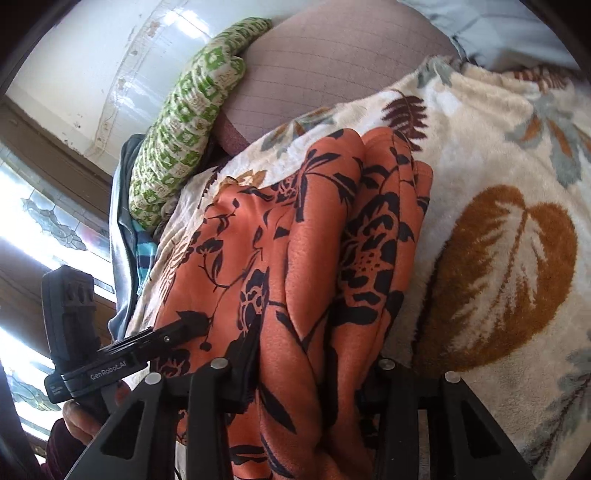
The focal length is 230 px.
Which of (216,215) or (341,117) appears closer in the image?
(216,215)

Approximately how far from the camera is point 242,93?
0.340 metres

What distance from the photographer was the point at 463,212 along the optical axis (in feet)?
0.444

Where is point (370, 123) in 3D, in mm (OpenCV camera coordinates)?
(82, -160, 220)

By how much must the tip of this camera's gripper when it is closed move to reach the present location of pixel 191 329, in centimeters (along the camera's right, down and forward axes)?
(-9.0, 2.1, 3.6)

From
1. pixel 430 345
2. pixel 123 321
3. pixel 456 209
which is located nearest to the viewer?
pixel 430 345

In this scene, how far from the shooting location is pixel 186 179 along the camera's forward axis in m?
0.476

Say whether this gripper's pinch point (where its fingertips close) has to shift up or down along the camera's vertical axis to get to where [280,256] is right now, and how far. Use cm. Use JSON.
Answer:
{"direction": "up", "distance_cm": 3.8}

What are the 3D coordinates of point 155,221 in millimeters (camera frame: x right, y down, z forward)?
(-402, -107, 533)

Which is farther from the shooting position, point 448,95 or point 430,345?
point 448,95

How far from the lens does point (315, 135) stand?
0.937 feet

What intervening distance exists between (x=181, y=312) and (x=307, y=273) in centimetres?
14.7

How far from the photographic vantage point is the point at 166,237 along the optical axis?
18.24 inches

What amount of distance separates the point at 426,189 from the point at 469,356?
9.9 centimetres

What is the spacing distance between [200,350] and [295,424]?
125 mm

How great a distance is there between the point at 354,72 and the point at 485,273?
35.2 cm

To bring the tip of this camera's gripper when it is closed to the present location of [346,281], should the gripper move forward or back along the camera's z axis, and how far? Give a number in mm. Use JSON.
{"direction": "back", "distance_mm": 41}

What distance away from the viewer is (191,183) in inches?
18.56

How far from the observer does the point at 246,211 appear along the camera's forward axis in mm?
203

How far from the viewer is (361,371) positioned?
0.242 feet

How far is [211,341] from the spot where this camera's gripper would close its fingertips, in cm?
8.3

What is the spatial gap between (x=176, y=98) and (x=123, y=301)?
0.575 metres

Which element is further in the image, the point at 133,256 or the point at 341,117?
the point at 133,256

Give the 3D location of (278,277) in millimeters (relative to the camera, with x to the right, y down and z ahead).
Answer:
(-8, 6, 86)

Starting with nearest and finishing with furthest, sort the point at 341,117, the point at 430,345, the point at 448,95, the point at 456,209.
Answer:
the point at 430,345 < the point at 456,209 < the point at 448,95 < the point at 341,117

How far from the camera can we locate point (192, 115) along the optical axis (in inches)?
13.14

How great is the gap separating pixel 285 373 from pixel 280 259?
43 millimetres
